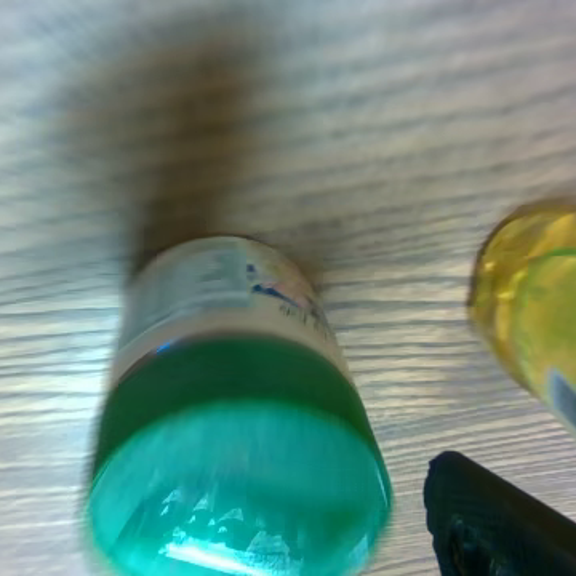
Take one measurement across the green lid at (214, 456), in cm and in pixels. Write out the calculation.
Actual size ≈ 5.8 cm
Opposite edges: (96, 456), (380, 456)
Size in the image = 380 − 96 = 284 px
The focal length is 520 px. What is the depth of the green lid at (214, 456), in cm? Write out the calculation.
Distance = focal length × actual size ÷ size in the image = 520 × 5.8 ÷ 284 = 10.6 cm
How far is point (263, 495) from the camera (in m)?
0.10
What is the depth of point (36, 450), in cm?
20.8
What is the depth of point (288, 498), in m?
0.10
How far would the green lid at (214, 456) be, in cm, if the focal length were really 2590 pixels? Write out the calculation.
Distance = focal length × actual size ÷ size in the image = 2590 × 5.8 ÷ 284 = 52.9 cm
